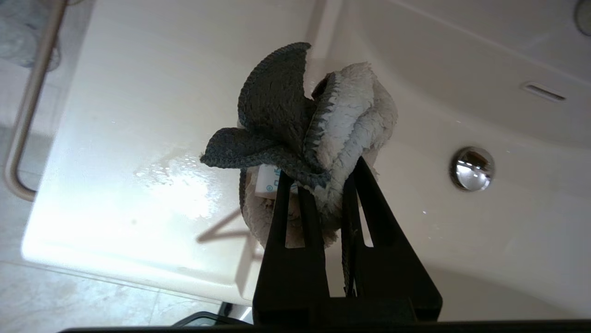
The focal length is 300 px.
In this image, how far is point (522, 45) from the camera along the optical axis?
1.218 feet

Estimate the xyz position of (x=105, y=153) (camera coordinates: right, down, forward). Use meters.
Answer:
(-0.201, -0.018, 0.316)

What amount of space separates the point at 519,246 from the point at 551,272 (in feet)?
0.221

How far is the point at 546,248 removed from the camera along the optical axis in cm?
46.1

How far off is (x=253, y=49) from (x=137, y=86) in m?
0.133

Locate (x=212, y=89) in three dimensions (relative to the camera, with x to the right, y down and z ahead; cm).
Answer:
(-9.3, -9.1, 33.6)

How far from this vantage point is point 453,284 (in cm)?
42.9

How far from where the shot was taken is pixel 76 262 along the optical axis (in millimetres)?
312

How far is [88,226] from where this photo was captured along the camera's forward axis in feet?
1.026

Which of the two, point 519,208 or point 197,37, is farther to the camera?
point 519,208

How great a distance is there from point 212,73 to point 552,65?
1.410 feet

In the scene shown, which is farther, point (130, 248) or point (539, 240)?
point (539, 240)

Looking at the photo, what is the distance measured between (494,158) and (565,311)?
25.6 centimetres

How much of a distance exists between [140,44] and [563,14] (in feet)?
1.659

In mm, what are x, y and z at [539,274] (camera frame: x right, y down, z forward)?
(374, 160, 457)

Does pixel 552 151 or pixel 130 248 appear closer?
pixel 130 248

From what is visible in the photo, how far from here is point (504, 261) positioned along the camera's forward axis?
45.0 centimetres

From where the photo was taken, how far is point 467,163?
440 mm

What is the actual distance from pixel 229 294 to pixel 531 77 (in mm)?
475

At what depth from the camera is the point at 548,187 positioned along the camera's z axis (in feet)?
1.533

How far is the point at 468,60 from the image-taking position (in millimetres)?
390
